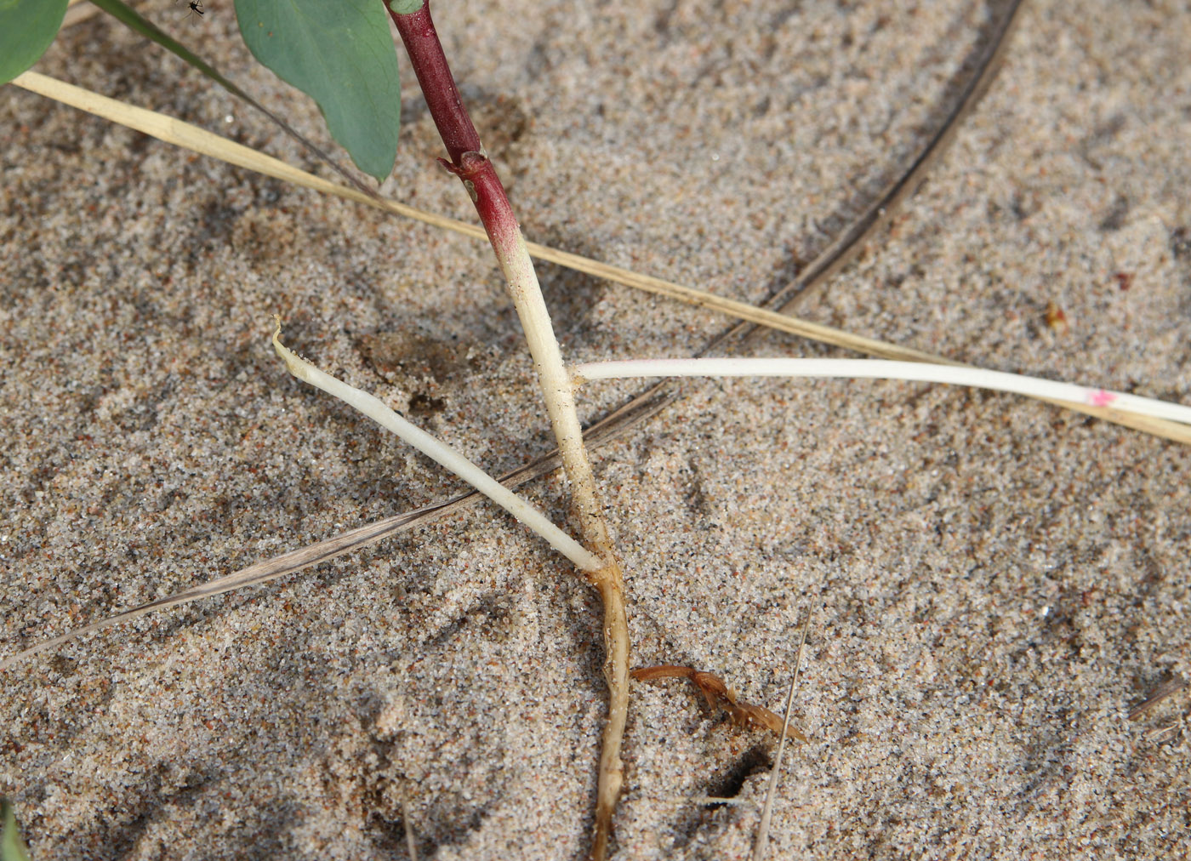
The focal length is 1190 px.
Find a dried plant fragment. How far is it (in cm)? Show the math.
Position in the image: (720, 697)
Edges: (639, 667), (806, 738)
Span in pixels = √((806 − 639)² + (738 − 667)²) = 181 px
True span ≈ 2.4 cm
Distance from the camera = focal length × true span / span in pixels = 1190 × 2.4 / 181 = 15.8 cm
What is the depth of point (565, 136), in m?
0.208
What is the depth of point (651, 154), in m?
0.206
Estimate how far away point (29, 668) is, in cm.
15.6
